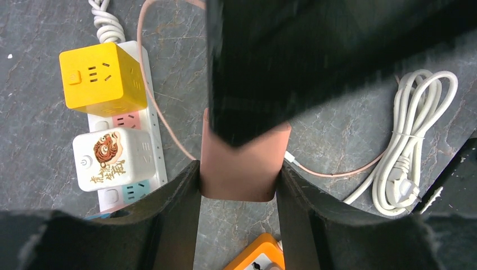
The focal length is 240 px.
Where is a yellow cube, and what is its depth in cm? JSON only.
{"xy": [103, 84], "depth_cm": 23.6}
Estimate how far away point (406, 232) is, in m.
0.037
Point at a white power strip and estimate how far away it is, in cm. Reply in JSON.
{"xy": [116, 197], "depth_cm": 28.6}
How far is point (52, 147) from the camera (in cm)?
32.8
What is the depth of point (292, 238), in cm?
10.0
